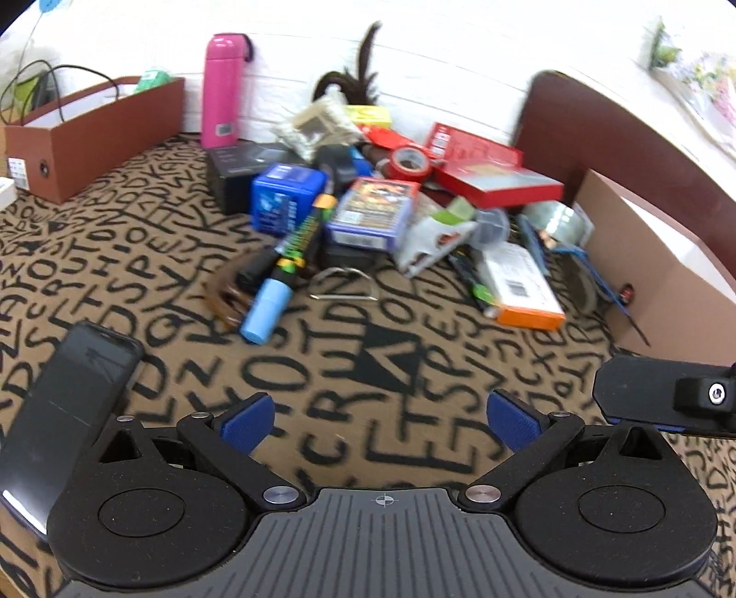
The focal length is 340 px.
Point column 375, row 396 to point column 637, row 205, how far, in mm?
540 mm
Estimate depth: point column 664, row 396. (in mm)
78 mm
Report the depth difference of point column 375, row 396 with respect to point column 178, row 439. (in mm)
126 mm
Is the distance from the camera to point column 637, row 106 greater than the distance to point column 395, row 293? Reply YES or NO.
YES
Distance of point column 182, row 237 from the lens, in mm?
276 mm
